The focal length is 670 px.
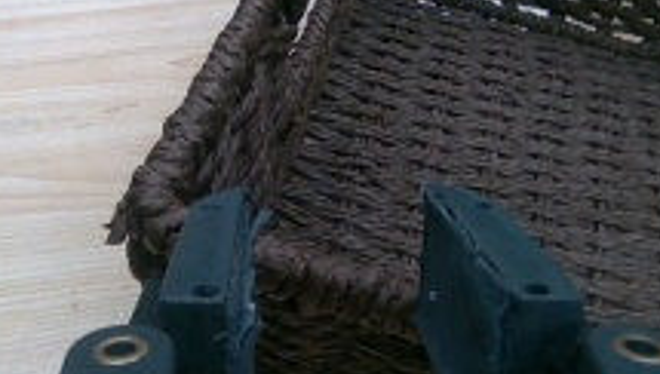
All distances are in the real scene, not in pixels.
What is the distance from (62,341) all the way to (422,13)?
22.8 cm

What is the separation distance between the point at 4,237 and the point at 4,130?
0.058 m

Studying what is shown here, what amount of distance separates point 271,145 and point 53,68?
140 mm

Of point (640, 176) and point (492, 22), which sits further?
point (492, 22)

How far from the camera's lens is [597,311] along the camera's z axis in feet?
0.813

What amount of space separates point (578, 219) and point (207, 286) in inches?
9.04

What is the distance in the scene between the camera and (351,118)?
289 mm

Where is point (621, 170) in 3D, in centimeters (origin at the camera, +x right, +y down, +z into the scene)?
(12.3, -0.7, 29.6)

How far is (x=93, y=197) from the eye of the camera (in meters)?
0.264

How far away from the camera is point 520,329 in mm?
76

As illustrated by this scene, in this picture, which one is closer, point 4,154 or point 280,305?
point 280,305

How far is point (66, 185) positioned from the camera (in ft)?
0.872

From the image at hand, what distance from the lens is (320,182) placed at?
0.266 meters

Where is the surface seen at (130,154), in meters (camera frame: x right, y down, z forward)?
(-0.086, -0.014, 0.281)

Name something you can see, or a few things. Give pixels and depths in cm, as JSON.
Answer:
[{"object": "basket", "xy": [603, 99], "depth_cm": 32.2}]

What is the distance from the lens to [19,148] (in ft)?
0.900

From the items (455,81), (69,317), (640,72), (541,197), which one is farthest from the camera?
(640,72)

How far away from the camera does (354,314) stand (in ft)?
0.422
